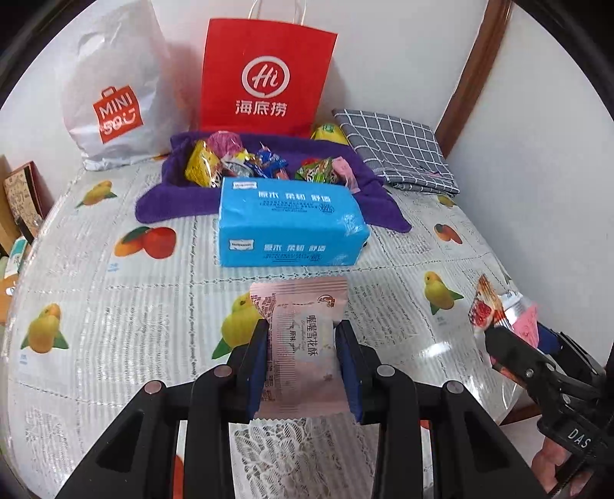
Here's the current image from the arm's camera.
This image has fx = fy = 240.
Please report the distance between the lens and the pale pink snack packet near (301,345). Use inches. Answer: 4.0 inches
If I drew a straight line from the pale pink snack packet near (301,345) to the purple towel near (184,199), how long would it be (inches)? Answer: 9.4 inches
If you measured straight from the blue tissue pack near (289,222) to the round table near (115,307) with a ruler, what would you get (inches)? Answer: 7.6 inches
Which is closer: the blue tissue pack near (289,222), the folded grey checked cloth near (399,149)? Answer: The blue tissue pack
the depth at the red paper bag near (264,76) (inches)? Answer: 12.1 inches
What is the distance between the camera and the round table near (115,307) (inches)? Answer: 6.9 inches
Tell me if the purple towel near (184,199) is beyond 20 inches from the camera. Answer: No
